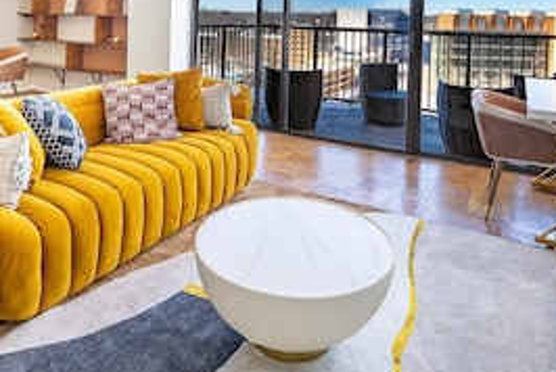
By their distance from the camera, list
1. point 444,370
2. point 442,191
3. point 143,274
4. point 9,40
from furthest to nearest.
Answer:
point 9,40 > point 442,191 > point 143,274 > point 444,370

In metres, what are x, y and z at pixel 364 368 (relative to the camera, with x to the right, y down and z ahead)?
(0.29, 0.59, 1.91)

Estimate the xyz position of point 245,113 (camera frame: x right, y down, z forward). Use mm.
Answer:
(-230, -523, 3682)

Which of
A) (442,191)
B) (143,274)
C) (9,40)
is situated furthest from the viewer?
(9,40)

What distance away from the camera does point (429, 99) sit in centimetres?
482

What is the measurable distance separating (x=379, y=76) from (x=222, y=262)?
12.1ft

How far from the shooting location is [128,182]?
8.06 feet

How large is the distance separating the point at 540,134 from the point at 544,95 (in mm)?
240

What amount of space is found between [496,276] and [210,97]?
1.92m

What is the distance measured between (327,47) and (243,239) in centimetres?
384

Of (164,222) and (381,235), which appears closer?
(381,235)

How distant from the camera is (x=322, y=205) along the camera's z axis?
2.36 metres

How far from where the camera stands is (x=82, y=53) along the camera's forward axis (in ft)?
21.9

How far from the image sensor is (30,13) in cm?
679

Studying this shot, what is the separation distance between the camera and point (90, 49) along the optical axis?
6.60 m

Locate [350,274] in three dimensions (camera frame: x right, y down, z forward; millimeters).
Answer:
(234, 275, 1827)

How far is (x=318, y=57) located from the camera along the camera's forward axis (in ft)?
17.9

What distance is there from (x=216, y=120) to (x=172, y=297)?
143 cm

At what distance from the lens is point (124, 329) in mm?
2075

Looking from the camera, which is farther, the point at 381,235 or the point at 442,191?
the point at 442,191

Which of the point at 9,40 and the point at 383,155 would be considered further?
the point at 9,40

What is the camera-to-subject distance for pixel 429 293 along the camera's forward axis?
241 centimetres

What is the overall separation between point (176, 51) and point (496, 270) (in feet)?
13.4
